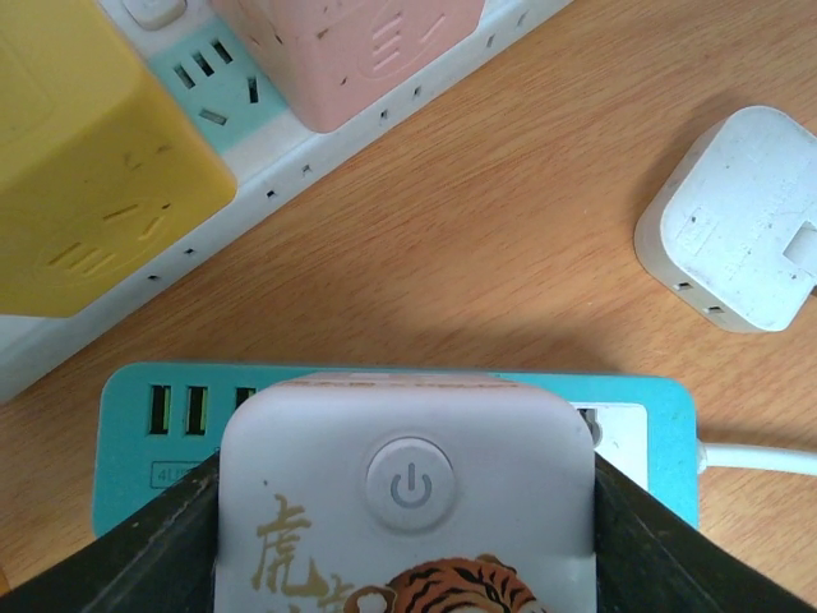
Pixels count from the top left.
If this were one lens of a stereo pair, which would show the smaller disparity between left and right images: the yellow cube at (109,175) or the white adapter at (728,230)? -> The white adapter.
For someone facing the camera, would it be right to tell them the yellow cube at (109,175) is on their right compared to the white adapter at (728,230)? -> Yes.
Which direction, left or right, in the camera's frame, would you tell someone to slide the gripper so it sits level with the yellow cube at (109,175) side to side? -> Left.
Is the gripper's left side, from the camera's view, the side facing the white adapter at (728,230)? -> No.
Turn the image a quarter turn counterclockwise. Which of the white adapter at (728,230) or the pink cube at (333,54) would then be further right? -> The white adapter.
